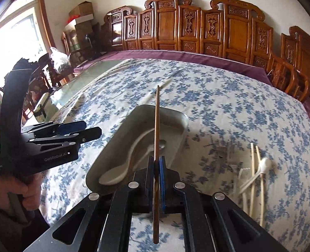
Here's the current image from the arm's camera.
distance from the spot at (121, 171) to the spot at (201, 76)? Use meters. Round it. about 0.44 meters
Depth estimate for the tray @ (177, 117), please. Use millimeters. about 262 millimeters
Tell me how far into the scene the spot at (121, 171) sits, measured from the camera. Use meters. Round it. about 0.22 meters
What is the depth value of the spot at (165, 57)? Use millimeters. about 974 millimeters
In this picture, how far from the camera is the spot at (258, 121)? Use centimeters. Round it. about 27 centimeters
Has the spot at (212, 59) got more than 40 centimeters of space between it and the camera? yes
